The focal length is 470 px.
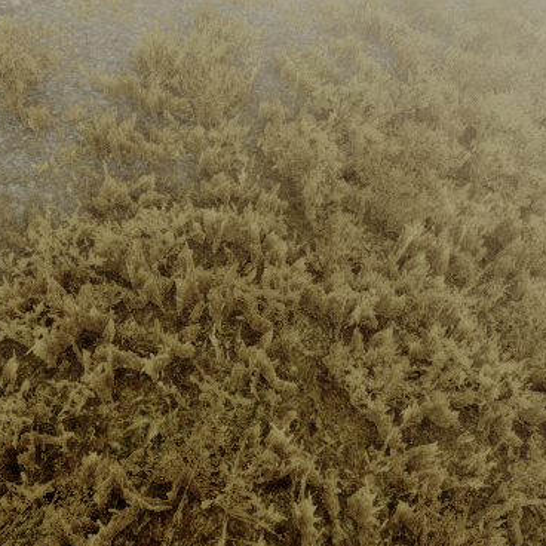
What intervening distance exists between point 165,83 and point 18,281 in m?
2.65

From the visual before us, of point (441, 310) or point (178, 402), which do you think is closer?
point (178, 402)

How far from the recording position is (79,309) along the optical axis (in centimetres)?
336

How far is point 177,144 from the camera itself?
4408 mm

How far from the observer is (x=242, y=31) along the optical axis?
19.1ft

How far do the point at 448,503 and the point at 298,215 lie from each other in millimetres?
2602

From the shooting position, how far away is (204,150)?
14.8 ft

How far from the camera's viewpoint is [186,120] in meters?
4.86

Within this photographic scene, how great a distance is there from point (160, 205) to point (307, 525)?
2.73 meters

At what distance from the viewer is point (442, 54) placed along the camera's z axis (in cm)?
691

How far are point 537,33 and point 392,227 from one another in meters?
5.60

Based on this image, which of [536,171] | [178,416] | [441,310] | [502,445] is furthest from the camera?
[536,171]

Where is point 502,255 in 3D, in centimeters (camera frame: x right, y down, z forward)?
(226, -18, 453)

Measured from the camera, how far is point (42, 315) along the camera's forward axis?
3.64 metres

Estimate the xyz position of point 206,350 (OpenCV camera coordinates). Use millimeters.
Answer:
(-470, 539, 3681)

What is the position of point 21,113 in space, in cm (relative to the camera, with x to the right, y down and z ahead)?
(-224, -146, 429)

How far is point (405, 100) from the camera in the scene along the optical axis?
578 centimetres

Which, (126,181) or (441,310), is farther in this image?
(126,181)

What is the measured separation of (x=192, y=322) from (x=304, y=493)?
141cm

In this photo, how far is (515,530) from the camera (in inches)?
126

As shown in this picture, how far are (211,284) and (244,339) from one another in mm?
488

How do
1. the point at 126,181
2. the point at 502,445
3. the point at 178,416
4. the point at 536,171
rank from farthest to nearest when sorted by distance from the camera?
the point at 536,171, the point at 126,181, the point at 502,445, the point at 178,416

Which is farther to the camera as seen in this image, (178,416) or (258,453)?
(178,416)
